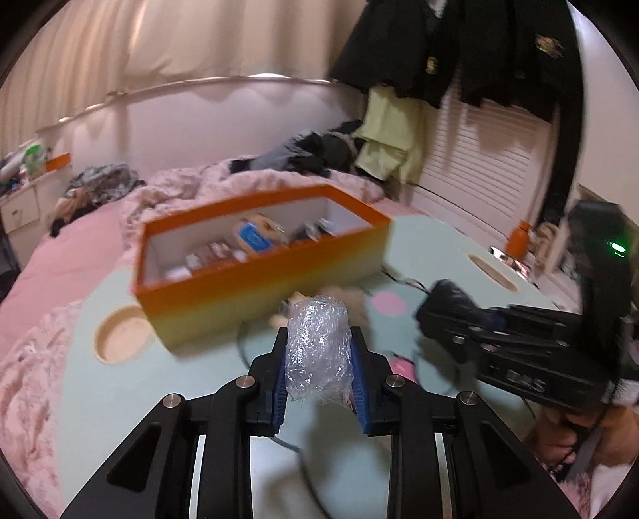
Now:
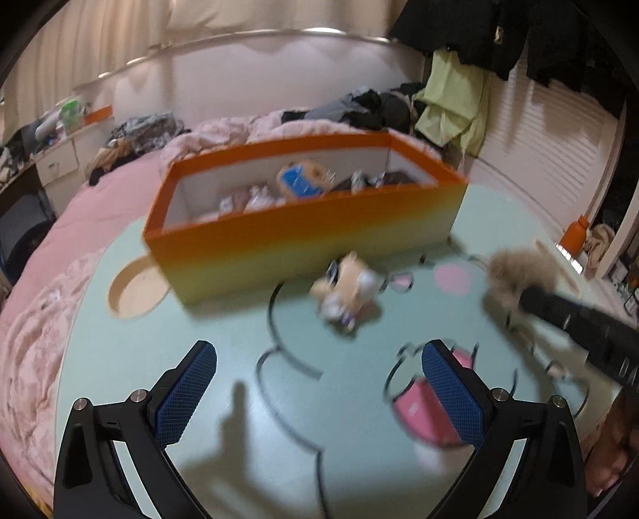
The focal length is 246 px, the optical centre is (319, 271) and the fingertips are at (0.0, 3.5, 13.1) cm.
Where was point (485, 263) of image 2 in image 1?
[418, 285]
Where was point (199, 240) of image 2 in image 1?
[177, 294]
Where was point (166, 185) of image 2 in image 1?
[143, 245]
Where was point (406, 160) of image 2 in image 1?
[341, 207]
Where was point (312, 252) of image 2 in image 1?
[268, 294]
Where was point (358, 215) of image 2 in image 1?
[303, 262]
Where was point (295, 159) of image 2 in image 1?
[247, 215]
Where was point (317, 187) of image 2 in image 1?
[269, 240]
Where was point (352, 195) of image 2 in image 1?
[298, 246]
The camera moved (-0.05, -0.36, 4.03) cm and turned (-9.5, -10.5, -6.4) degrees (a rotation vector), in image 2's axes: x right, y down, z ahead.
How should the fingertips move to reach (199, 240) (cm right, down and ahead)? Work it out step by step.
Match in image 1: (177, 294)
Lens distortion: too large to triangulate
Depth ≈ 12.8 cm
Right of the camera ≈ -6.8 cm
Down from the camera ≈ -1.7 cm
From the fingertips = (right, down, depth) − fingertips = (-6.8, -1.7, 12.8) − (0.0, 3.5, 13.1) = (-6.8, -5.2, -0.3) cm
If I closed now, would that point be between the fingertips? no
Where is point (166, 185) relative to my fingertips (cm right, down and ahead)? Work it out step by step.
Match in image 1: (143, 245)
Lens distortion: too large to triangulate
Depth ≈ 17.1 cm
Right of the camera ≈ -13.0 cm
Down from the camera ≈ -7.3 cm
From the fingertips = (right, down, depth) − fingertips = (-13.0, -7.3, 17.1) − (0.0, 3.5, 13.1) = (-13.0, -10.8, 4.0) cm
If I closed now, would that point be between the fingertips? no
